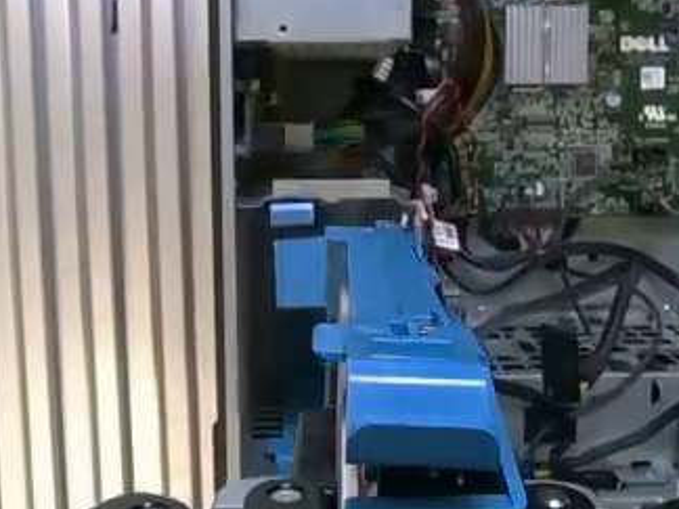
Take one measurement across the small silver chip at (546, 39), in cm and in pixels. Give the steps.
Physical span ~ 4.3 cm
Edges: (546, 3), (546, 84)
Span in pixels = 84 - 3 = 81 px
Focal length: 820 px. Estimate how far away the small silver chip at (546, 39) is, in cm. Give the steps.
Distance = focal length * physical span / span in pixels = 820 * 4.3 / 81 = 43.5 cm
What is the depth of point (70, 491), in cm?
48.3
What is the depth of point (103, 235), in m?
0.468
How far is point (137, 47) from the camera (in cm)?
45.9
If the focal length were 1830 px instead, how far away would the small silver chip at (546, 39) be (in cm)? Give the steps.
Distance = focal length * physical span / span in pixels = 1830 * 4.3 / 81 = 97.1 cm
